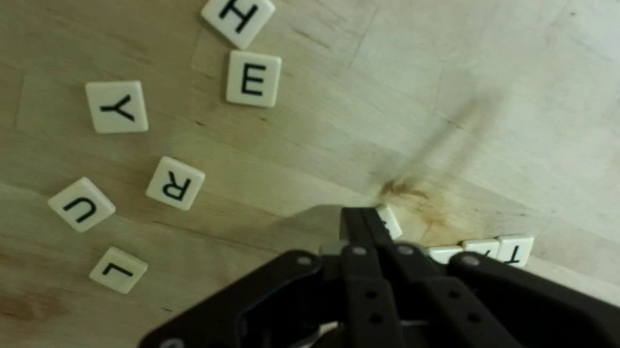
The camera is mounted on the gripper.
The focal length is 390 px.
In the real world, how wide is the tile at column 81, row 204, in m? Measured across, the tile at column 81, row 204 comes to 0.018 metres.
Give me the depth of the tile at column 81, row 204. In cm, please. The distance from the camera to the tile at column 81, row 204 is 15.9 centimetres.
